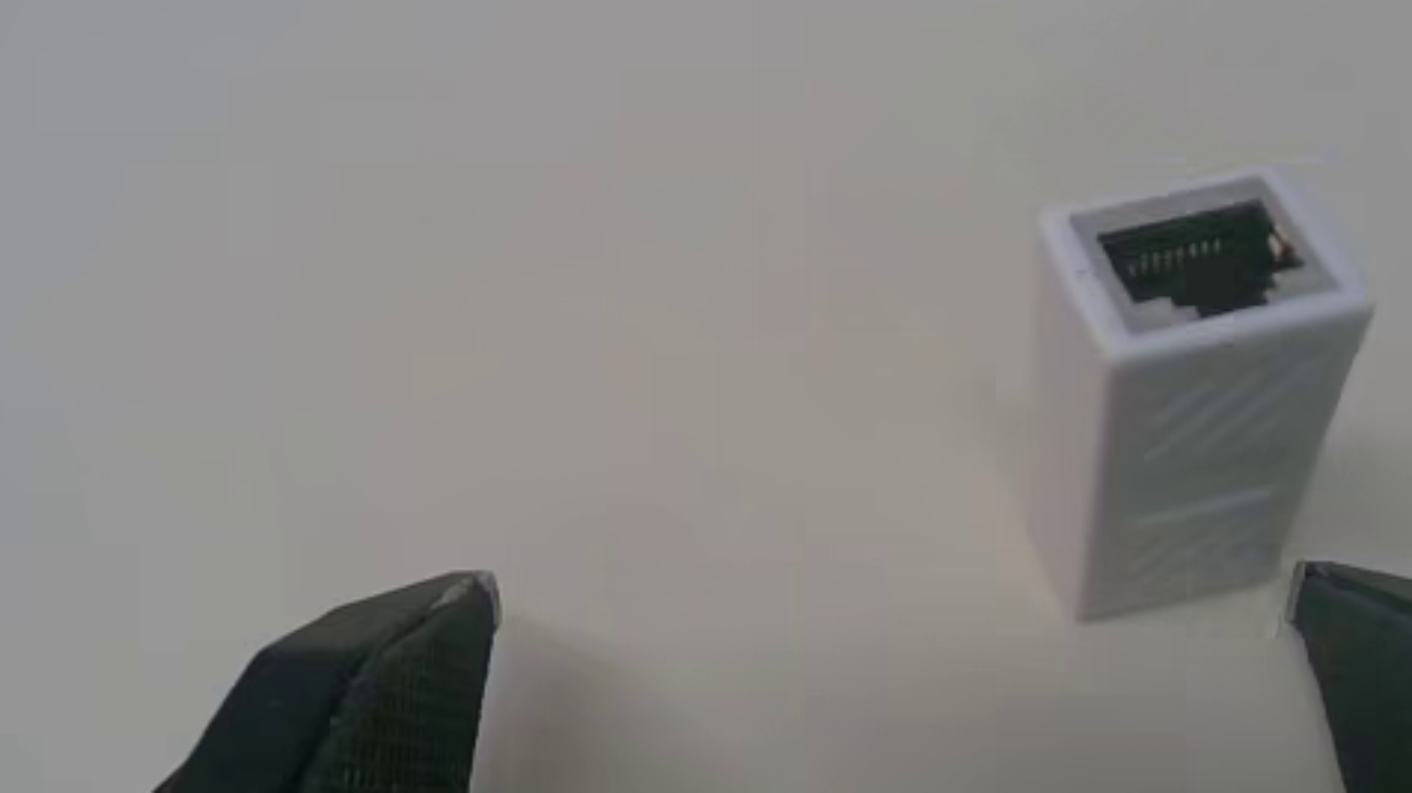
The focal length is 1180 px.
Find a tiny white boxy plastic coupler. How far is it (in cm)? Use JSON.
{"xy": [1199, 387], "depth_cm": 8.6}
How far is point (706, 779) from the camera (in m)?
0.100
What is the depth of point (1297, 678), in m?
0.104
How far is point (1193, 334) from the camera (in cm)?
8.3
